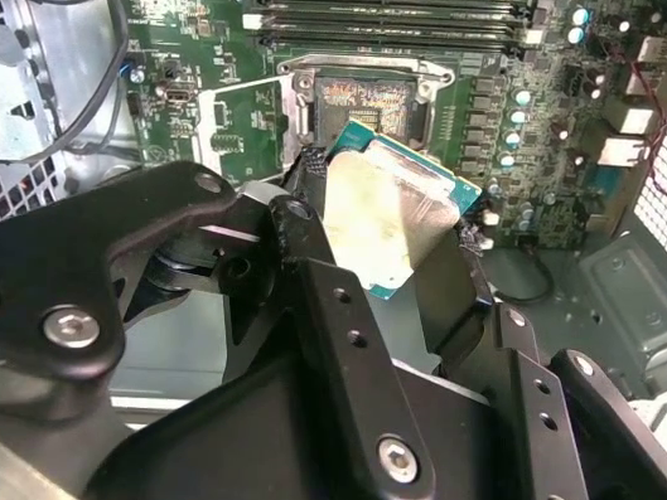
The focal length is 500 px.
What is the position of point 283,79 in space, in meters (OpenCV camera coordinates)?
(-0.028, -0.095, 0.279)

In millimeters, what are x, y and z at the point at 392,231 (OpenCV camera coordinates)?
(17, -6, 146)

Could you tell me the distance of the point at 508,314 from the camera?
119 millimetres

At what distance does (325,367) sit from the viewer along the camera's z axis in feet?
0.23

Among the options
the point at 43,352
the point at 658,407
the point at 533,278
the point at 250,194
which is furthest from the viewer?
the point at 533,278

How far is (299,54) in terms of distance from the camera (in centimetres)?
28.4

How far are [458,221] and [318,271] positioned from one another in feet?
0.23

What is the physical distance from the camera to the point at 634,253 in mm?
277

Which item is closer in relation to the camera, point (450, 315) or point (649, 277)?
point (450, 315)

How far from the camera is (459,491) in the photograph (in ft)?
0.23

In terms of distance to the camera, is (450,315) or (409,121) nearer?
(450,315)

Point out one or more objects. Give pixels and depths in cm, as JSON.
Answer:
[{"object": "cpu cover", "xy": [238, 135], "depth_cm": 31.5}]

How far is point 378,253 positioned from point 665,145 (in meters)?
0.21

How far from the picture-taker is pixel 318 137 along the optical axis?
1.012 ft

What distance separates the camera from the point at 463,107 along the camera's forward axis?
297 mm

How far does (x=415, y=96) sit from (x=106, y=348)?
0.26m

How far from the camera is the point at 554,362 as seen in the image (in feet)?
0.36

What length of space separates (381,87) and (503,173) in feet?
0.33
